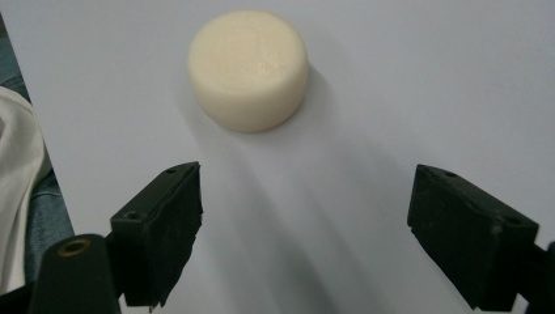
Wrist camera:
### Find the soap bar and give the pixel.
(250,68)

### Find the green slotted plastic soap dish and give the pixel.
No green slotted plastic soap dish in view, so I can't say.

